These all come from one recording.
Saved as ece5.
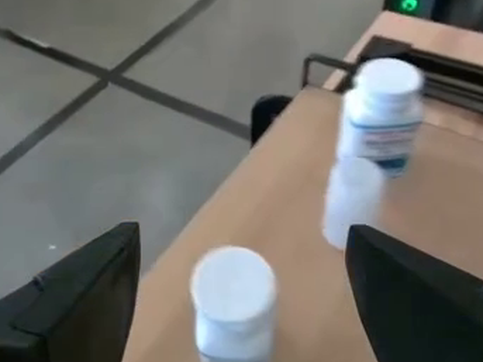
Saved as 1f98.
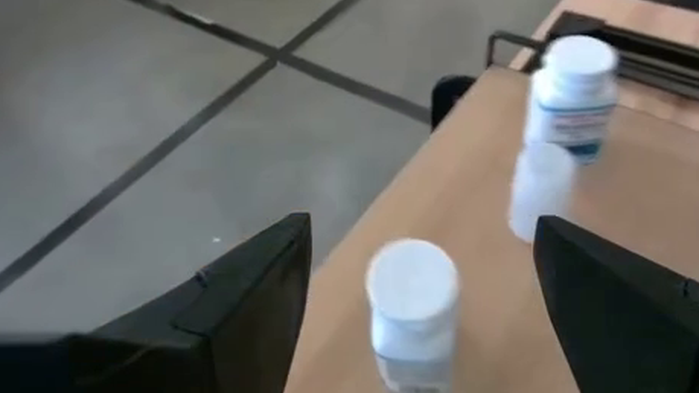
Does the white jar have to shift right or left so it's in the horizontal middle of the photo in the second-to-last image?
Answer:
left
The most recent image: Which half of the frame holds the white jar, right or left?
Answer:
right
